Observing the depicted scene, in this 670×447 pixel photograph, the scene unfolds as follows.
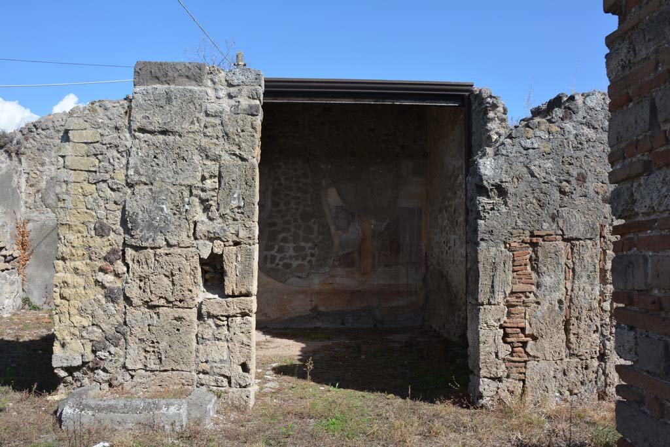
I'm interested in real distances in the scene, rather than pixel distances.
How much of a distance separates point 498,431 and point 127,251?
3.75 meters

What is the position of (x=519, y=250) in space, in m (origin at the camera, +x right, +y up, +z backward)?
(1.84, -0.27, -5.30)

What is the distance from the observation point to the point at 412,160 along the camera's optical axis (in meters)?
10.7

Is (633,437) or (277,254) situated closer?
(633,437)

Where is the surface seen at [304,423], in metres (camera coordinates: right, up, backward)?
(-0.28, -1.82, -4.86)

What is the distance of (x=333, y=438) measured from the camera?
14.6 ft

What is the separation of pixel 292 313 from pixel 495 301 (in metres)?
5.68

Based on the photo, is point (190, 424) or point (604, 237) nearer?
point (190, 424)

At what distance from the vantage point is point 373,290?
412 inches

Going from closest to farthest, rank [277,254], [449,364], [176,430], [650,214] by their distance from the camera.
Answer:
[650,214] < [176,430] < [449,364] < [277,254]

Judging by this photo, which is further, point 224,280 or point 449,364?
point 449,364

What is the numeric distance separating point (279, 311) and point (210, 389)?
5.25m

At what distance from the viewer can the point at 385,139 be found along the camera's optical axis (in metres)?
10.6

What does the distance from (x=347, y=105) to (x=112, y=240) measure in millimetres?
6384

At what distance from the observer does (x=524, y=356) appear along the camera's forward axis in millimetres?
5266

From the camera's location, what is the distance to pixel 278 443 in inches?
171

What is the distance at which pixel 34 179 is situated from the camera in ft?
33.6

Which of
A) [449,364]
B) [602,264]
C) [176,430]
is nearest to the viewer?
[176,430]

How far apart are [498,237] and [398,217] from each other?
17.7 feet

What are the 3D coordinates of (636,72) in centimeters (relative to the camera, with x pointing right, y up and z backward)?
(136, 68, -241)

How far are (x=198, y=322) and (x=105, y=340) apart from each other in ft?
2.97

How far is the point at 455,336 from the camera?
852cm

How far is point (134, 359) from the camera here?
5.02 meters
